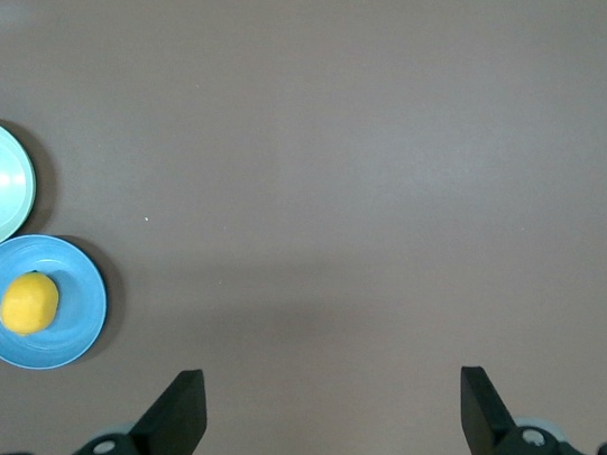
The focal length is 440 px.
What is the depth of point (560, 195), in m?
0.640
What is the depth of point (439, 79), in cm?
63.2
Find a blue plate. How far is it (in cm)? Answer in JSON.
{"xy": [82, 322], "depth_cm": 64.1}
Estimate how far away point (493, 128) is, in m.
0.635
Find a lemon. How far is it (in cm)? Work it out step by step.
Location: (29, 303)
Edge pixels: (16, 333), (45, 274)
Size in the image = √((45 - 16)² + (333 - 274)²) = 66 px
Actual size ≈ 8.7 cm
Depth = focal length × actual size / size in the image = 440 × 8.7 / 66 = 58.0 cm
